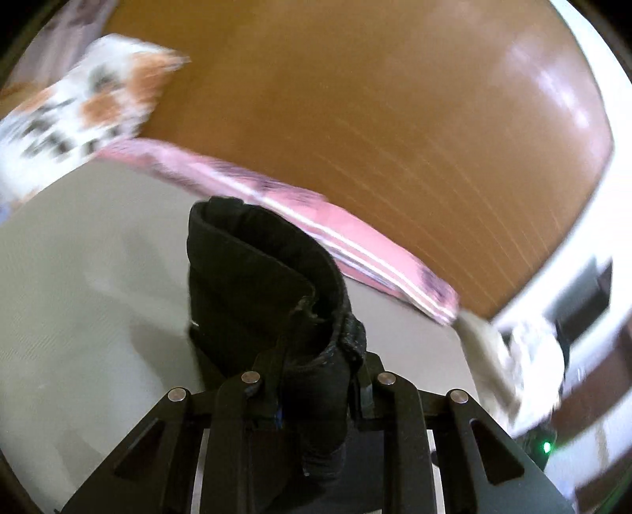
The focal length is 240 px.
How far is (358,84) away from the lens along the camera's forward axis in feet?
1.48

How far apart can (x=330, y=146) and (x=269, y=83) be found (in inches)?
8.94

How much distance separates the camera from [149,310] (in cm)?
24.3

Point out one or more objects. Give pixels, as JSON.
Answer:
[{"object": "pants", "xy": [261, 277]}]

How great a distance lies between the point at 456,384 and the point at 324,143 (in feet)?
2.35

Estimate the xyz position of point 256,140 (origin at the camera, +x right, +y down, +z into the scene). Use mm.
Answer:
(-154, -324, 548)

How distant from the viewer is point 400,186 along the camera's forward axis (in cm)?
61.2

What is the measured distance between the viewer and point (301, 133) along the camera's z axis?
0.54m

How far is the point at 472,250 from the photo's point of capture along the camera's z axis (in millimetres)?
715

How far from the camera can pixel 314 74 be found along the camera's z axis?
1.445ft

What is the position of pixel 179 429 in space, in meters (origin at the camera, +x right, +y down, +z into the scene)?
(-0.040, 0.047, 0.051)

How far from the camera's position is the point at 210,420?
0.06m

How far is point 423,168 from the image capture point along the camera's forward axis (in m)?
0.57

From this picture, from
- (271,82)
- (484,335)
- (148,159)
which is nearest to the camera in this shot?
(148,159)

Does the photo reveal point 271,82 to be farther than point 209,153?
No

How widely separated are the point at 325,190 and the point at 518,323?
3.955 feet

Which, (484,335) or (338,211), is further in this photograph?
(484,335)

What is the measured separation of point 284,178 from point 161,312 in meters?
0.48
